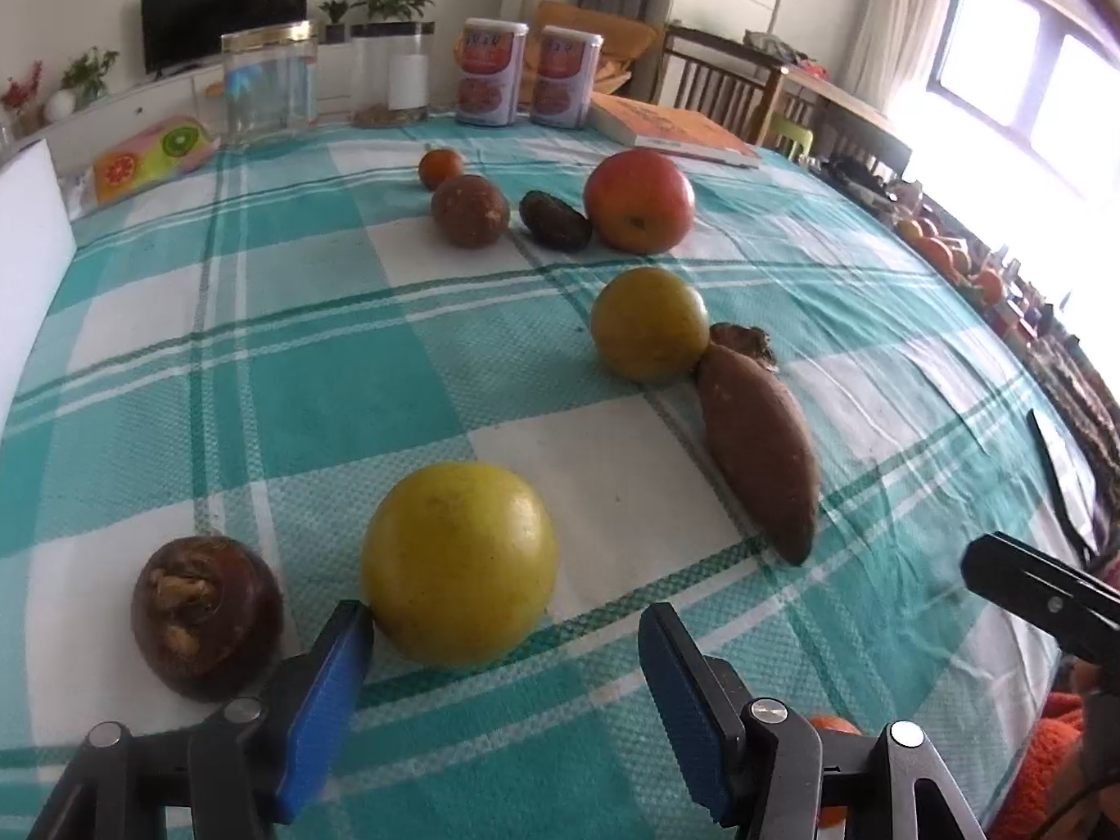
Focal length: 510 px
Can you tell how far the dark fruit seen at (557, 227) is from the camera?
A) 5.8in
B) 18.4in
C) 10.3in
C
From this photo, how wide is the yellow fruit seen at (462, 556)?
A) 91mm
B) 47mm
B
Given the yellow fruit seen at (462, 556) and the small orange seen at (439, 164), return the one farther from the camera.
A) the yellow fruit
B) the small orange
B
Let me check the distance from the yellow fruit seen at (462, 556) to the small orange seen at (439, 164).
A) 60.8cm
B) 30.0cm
B
